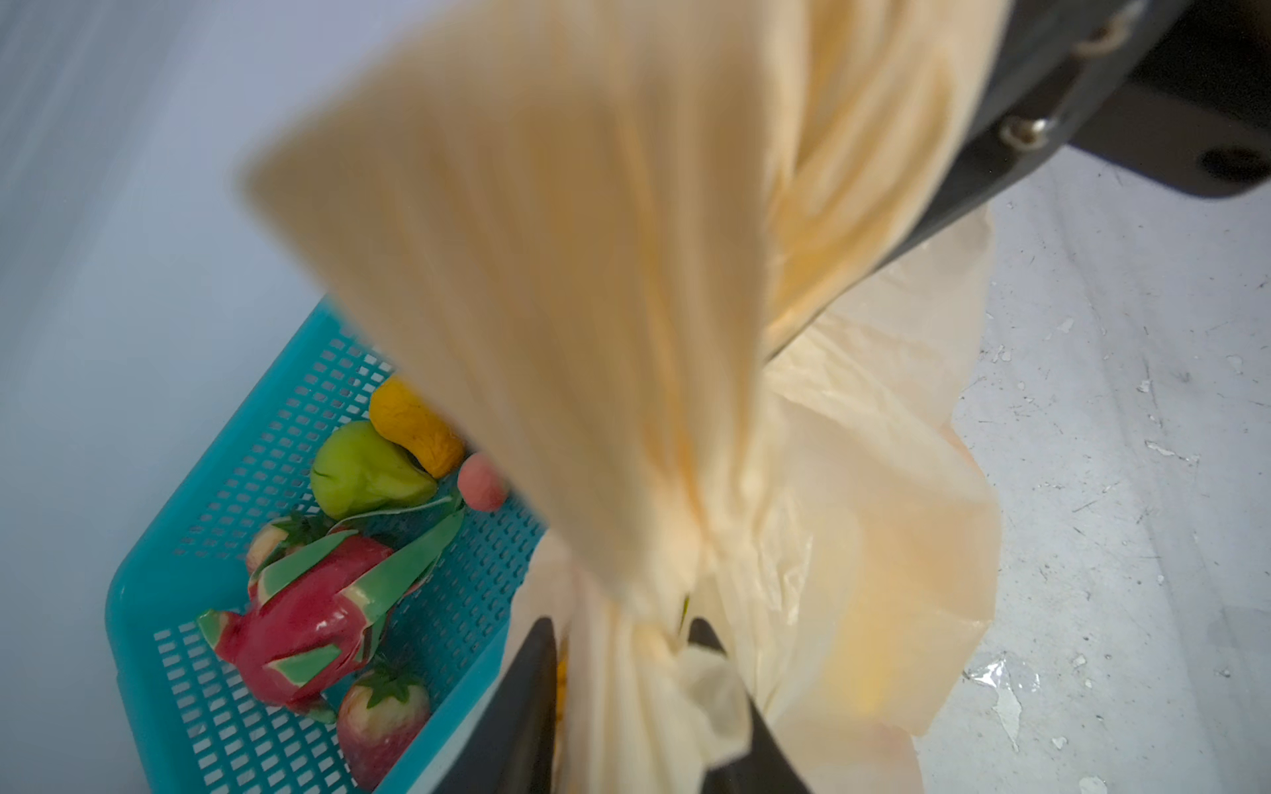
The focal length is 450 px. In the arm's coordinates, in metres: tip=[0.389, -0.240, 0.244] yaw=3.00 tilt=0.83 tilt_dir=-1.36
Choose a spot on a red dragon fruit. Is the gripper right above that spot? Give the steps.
Red dragon fruit: at (306, 635)
Going straight down, the gripper lands at: (619, 648)
Error right in the image ≈ -0.265 m
Error up in the image ≈ -0.034 m (as if seen from straight overhead; perspective puts the point's pixel above the landing spot)
Image right, in the arm's axes = (cos(yaw), sin(yaw)) = (cos(3.00), sin(3.00)) = (-0.990, 0.141)
Image up, in the arm's axes = (-sin(yaw), cos(yaw)) = (-0.141, -0.990)
Move = error right × image right + error up × image up = -0.265 × (-0.990, 0.141) + (-0.034) × (-0.141, -0.990) = (0.267, -0.004) m
Goal = tip + move = (0.389, -0.240) + (0.267, -0.004) = (0.656, -0.244) m
Distance to move = √(0.267² + (-0.004)²) = 0.267 m
Lined up (within 0.02 m)? 0.267 ≥ 0.02, so no
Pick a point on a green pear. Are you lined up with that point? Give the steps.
Green pear: at (364, 475)
Going straight down, the gripper lands at: (619, 648)
Error right in the image ≈ -0.263 m
Error up in the image ≈ 0.066 m
Image right, in the arm's axes = (cos(yaw), sin(yaw)) = (cos(3.00), sin(3.00)) = (-0.990, 0.141)
Image up, in the arm's axes = (-sin(yaw), cos(yaw)) = (-0.141, -0.990)
Move = error right × image right + error up × image up = -0.263 × (-0.990, 0.141) + 0.066 × (-0.141, -0.990) = (0.251, -0.102) m
Goal = tip + move = (0.389, -0.240) + (0.251, -0.102) = (0.640, -0.342) m
Distance to move = √(0.251² + (-0.102)²) = 0.271 m
Lined up (within 0.02 m)? 0.271 ≥ 0.02, so no
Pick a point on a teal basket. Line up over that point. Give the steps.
Teal basket: at (218, 742)
Going straight down, the gripper lands at: (619, 648)
Error right in the image ≈ -0.337 m
Error up in the image ≈ -0.100 m
Image right, in the arm's axes = (cos(yaw), sin(yaw)) = (cos(3.00), sin(3.00)) = (-0.990, 0.141)
Image up, in the arm's axes = (-sin(yaw), cos(yaw)) = (-0.141, -0.990)
Move = error right × image right + error up × image up = -0.337 × (-0.990, 0.141) + (-0.100) × (-0.141, -0.990) = (0.348, 0.051) m
Goal = tip + move = (0.389, -0.240) + (0.348, 0.051) = (0.737, -0.189) m
Distance to move = √(0.348² + 0.051²) = 0.352 m
Already lined up (within 0.02 m)? 0.352 ≥ 0.02, so no
